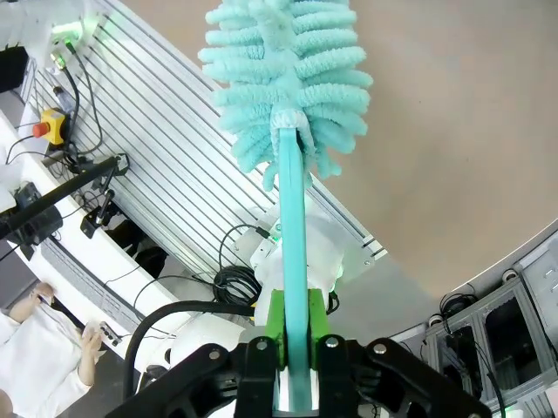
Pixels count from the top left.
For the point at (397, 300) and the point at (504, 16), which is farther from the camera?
The point at (397, 300) is more distant.

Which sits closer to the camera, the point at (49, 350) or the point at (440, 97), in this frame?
It's the point at (440, 97).

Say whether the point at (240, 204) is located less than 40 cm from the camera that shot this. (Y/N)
N

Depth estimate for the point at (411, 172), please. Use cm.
Roughly 39.2 cm.

